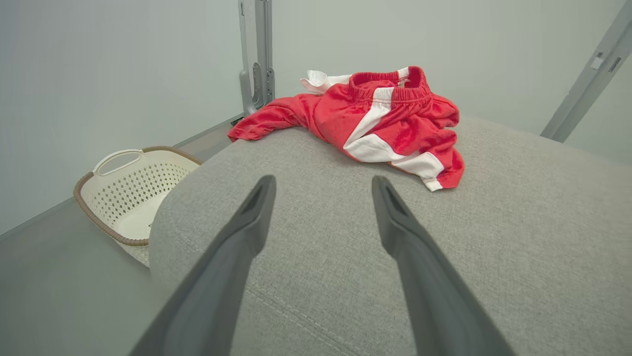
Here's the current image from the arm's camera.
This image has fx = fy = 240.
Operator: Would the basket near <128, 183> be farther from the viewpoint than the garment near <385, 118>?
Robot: yes
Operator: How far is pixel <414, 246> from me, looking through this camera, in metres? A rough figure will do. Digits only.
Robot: 0.08
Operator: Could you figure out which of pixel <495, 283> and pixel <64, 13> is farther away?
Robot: pixel <64, 13>
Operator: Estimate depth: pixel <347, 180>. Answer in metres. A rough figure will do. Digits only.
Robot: 0.27
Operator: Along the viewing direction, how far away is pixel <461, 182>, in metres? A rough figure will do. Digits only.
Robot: 0.28
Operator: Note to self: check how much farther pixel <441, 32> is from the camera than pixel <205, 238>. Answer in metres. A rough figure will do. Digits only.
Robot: 0.40
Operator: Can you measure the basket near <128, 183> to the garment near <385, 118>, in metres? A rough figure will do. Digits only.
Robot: 0.62
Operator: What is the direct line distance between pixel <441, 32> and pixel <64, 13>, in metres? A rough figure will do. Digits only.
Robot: 0.83
